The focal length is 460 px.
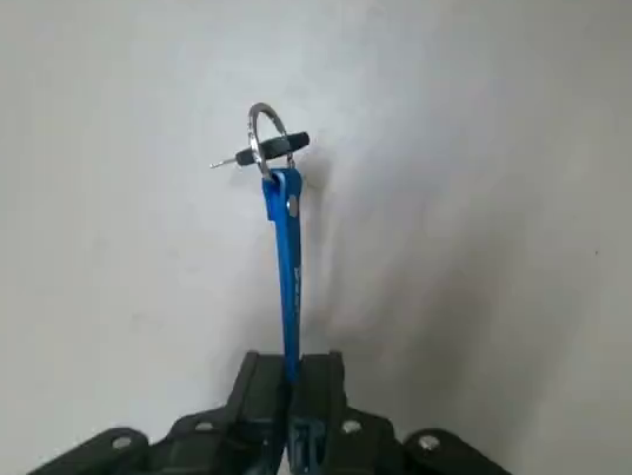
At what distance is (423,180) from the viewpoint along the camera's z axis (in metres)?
0.228

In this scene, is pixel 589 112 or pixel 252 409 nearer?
pixel 252 409

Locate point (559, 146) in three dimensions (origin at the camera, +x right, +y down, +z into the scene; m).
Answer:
(0.122, -0.045, 0.225)

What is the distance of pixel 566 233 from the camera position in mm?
229

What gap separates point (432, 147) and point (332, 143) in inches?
1.97

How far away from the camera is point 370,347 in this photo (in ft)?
0.781

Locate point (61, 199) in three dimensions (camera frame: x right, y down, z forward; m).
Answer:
(-0.131, -0.019, 0.235)

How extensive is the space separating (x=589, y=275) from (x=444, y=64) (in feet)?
0.428

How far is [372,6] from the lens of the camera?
0.220 m

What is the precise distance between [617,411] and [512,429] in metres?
0.056

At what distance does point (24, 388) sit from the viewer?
246 mm

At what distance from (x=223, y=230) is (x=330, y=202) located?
57mm

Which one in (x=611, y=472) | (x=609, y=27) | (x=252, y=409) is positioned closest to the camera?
(x=252, y=409)

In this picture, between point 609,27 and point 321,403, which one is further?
point 609,27

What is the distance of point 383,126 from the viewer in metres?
0.226

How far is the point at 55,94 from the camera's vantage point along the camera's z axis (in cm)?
22.9

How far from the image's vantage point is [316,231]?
9.16 inches
